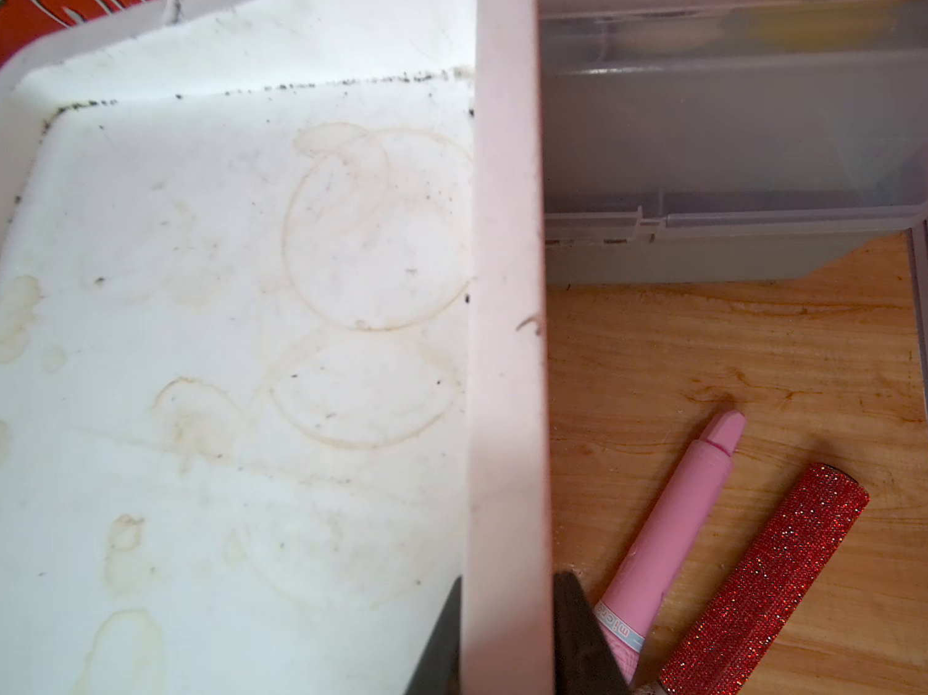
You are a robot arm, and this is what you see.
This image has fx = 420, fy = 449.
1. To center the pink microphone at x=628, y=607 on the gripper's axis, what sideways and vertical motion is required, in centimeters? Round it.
The in-plane displacement from the gripper axis to the pink microphone at x=628, y=607 amounts to 7 centimeters to the right and 18 centimeters down.
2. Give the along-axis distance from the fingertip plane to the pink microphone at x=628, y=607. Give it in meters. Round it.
Estimated 0.12 meters.
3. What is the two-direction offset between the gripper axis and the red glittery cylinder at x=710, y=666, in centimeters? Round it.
Go 12 centimeters to the right and 20 centimeters down.
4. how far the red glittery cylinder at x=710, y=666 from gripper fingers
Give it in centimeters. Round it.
25 centimeters, roughly.
